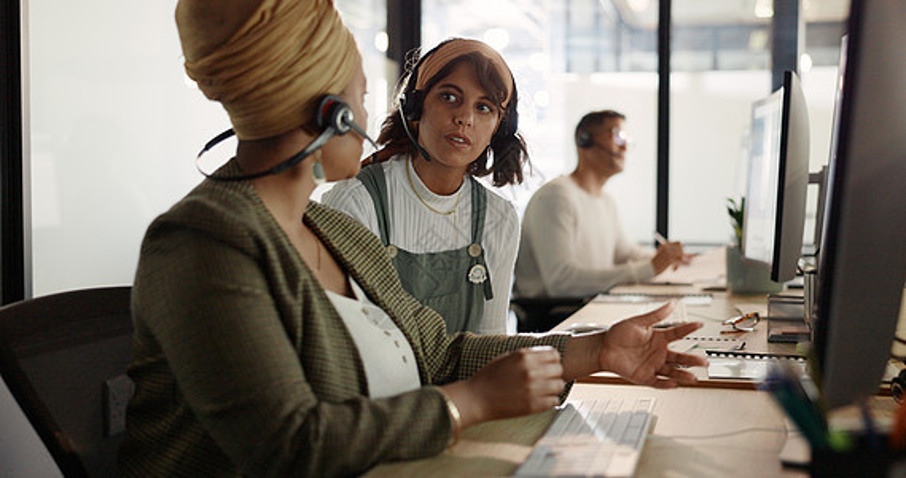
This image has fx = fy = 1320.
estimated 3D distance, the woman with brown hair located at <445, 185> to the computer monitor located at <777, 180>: 2.0 feet
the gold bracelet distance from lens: 5.2 feet
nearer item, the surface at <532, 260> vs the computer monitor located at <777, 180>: the computer monitor located at <777, 180>
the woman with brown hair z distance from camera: 8.0 feet
